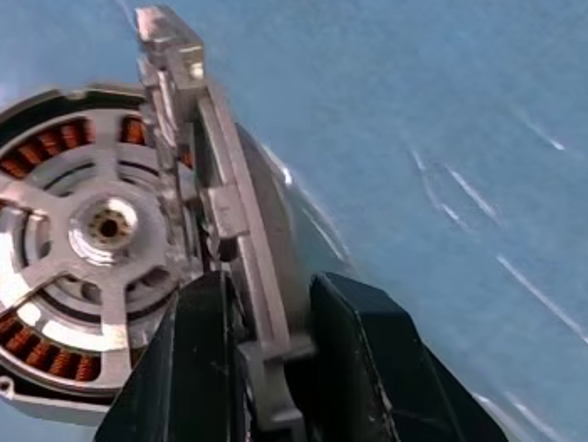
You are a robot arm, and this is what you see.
measured depth of the lid located at (237,205) = 8.9 centimetres
point (390,64) distance from viewpoint = 22.9 centimetres
deeper of point (274,281) and point (165,231) = point (165,231)
the spoked rotor located at (108,226) depth (from camera) = 14.7 centimetres
distance from camera to point (548,101) = 23.0 centimetres
depth of point (519,190) = 22.1 centimetres
closer one (point (560,125), point (42,150)) = point (42,150)
